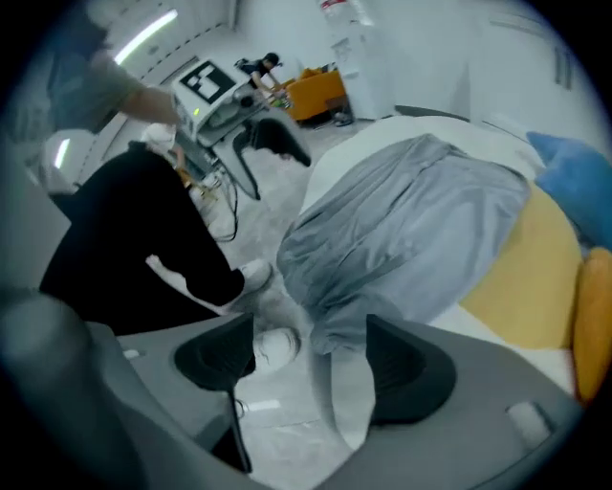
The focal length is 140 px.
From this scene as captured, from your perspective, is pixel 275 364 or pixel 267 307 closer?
pixel 275 364

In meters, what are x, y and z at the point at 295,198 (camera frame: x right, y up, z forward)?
(-0.046, 0.235, 0.695)

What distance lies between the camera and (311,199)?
0.299 metres

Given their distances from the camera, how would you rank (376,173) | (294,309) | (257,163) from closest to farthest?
(376,173) < (294,309) < (257,163)

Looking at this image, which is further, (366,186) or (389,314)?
(366,186)

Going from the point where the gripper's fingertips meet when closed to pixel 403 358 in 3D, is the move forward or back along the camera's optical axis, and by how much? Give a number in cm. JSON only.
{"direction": "back", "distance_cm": 6.3}

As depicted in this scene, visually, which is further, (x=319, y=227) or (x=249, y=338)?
(x=319, y=227)

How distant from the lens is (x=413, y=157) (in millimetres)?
195

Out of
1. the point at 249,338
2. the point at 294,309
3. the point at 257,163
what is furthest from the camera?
the point at 257,163

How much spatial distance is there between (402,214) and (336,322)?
16.5cm

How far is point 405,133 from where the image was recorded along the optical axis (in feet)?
0.879

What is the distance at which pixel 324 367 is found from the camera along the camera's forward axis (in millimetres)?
157

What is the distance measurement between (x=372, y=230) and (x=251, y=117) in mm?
225

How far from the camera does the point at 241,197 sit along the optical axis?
3.196 ft

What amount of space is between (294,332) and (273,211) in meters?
0.563

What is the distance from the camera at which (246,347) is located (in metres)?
0.073

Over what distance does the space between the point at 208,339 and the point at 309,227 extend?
21.6 centimetres

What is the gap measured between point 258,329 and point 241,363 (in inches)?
15.94

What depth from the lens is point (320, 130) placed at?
1223 millimetres

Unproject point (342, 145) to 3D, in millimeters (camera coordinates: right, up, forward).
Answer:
(97, 259, 324)

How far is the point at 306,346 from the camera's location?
32.5 cm

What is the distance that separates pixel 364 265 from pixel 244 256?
57.1cm

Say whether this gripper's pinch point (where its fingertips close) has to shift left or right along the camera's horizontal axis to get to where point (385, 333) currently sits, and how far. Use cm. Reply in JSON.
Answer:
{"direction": "right", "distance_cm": 4.6}

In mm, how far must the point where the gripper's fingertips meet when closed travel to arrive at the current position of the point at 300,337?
305

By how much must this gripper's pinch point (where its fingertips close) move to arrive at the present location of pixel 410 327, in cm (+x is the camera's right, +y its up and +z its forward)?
(5.6, 1.5, -5.3)

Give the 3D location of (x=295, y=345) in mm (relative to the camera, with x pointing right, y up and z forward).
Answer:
(-23, -243, 315)

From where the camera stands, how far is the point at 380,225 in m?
0.187
